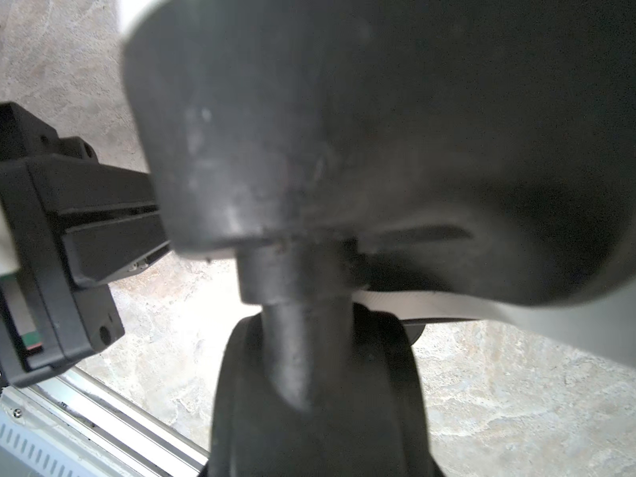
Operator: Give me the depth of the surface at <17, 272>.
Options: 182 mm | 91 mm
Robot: 91 mm
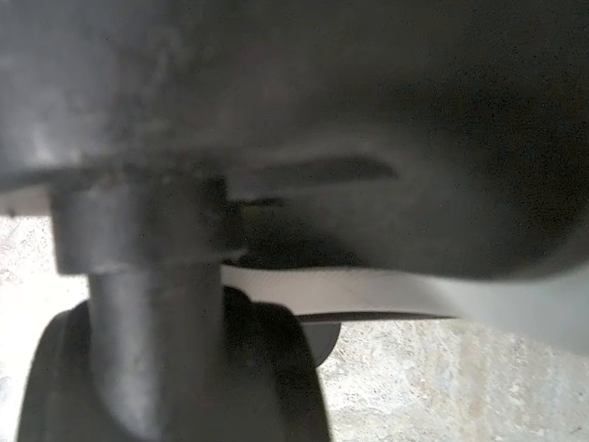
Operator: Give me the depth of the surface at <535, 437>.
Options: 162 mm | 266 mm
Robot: 266 mm
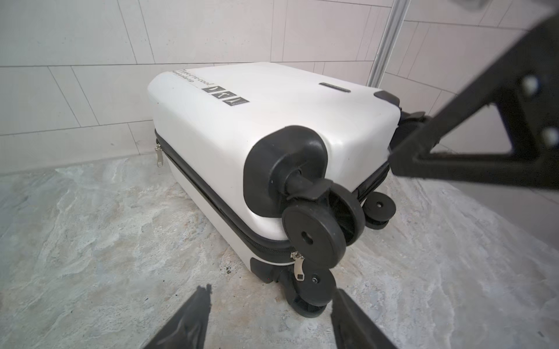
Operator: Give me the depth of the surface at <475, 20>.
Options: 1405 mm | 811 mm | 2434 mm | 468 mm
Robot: 468 mm
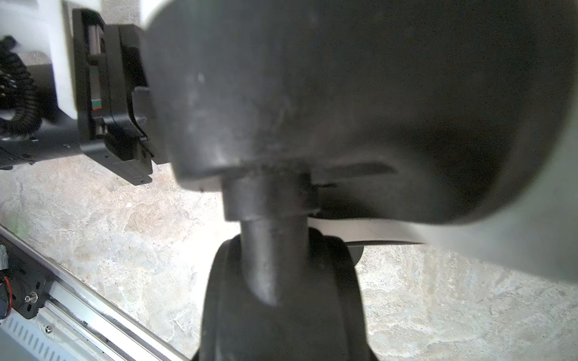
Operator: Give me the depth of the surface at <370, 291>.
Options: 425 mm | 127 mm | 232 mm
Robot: 232 mm
